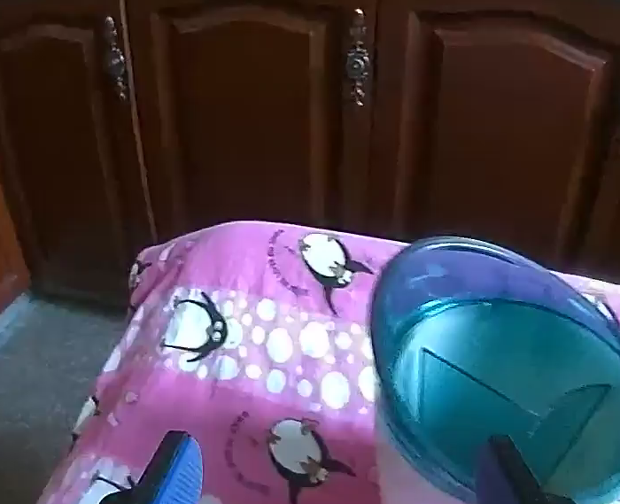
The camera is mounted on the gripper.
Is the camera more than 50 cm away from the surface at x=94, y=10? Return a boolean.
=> True
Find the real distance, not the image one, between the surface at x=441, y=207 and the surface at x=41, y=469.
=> 83.2 cm
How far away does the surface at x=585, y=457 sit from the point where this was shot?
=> 18.2 cm
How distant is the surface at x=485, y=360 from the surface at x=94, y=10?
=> 84.5 cm
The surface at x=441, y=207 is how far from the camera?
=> 83.8 cm
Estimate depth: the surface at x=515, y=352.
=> 23.1 cm
